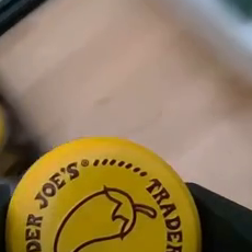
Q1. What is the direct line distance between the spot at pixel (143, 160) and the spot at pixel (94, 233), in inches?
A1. The distance is about 0.8 inches.

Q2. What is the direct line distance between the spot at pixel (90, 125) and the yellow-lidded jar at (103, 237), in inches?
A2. The distance is about 10.4 inches.

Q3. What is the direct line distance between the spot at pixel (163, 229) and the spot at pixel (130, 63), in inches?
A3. The distance is about 11.3 inches.

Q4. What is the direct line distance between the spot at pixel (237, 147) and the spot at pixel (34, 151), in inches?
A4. The distance is about 7.3 inches.

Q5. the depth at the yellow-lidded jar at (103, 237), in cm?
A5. It's 8.2 centimeters away.

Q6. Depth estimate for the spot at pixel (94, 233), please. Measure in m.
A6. The depth is 0.082 meters.

